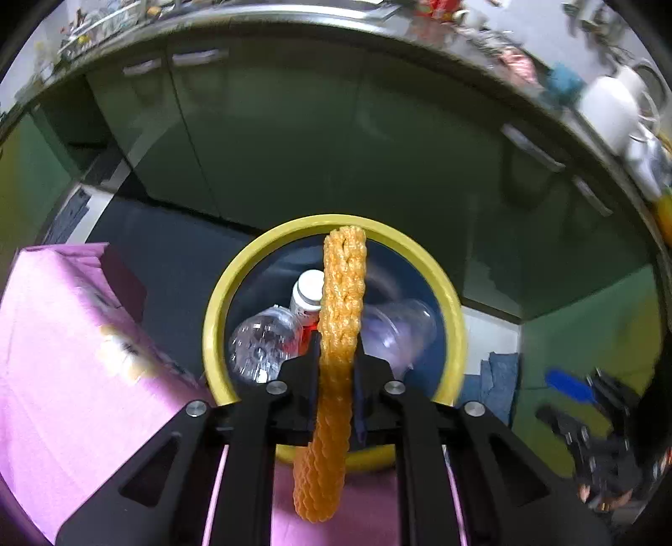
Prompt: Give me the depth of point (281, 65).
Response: 31.7cm.

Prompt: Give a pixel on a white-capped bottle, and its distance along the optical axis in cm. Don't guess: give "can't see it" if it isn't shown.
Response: (309, 294), 28.8cm

